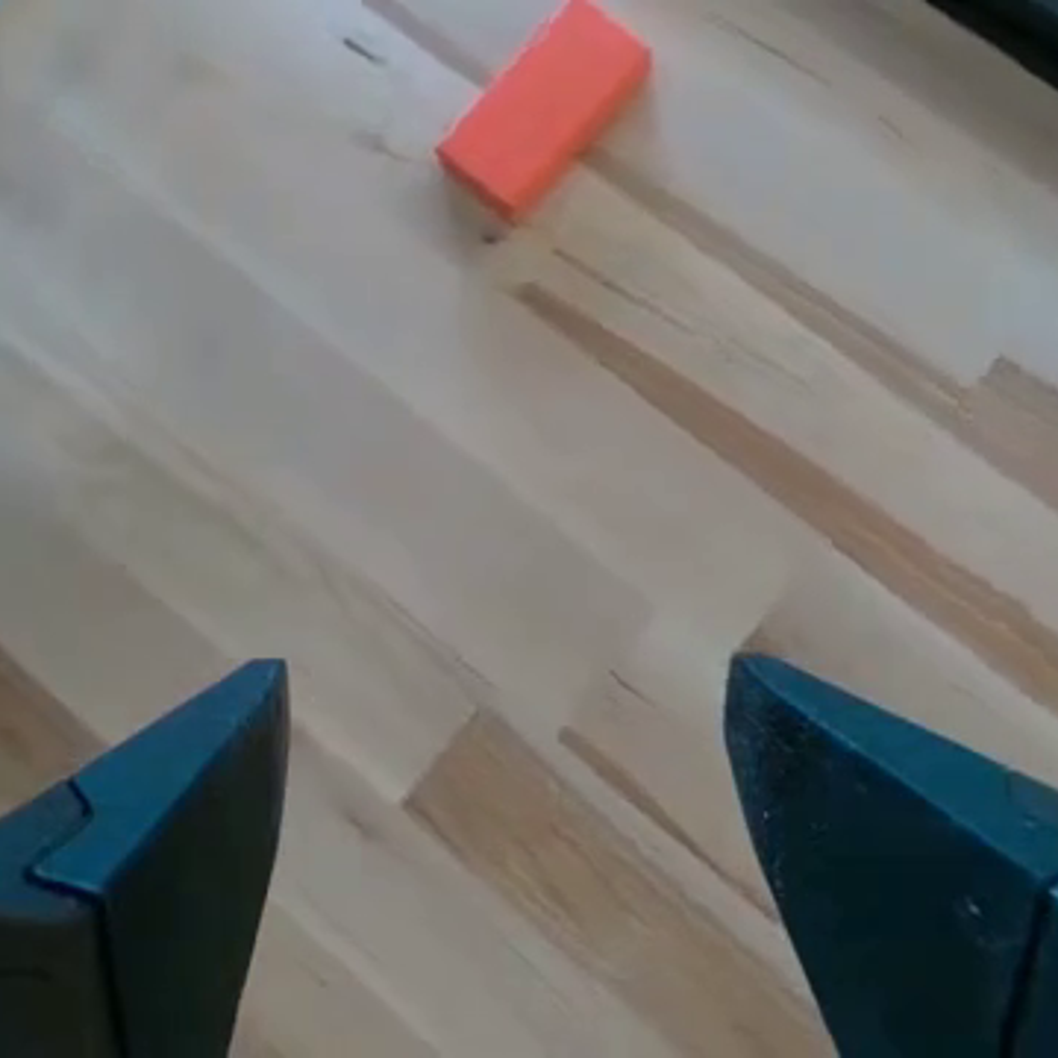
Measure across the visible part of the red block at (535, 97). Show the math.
Physical size ≈ 3.2 cm
Opposite edges: (506, 71), (589, 146)
Size in pixels = √((589 - 506)² + (146 - 71)²) = 112 px
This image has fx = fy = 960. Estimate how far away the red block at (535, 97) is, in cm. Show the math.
Distance from the camera = focal length × physical size / size in pixels = 960 × 3.2 / 112 = 27.4 cm
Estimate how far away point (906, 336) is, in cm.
26.8
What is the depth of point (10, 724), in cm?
28.9
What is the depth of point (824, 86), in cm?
27.6
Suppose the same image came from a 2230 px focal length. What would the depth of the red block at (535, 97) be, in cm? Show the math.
Distance from the camera = focal length × physical size / size in pixels = 2230 × 3.2 / 112 = 63.7 cm
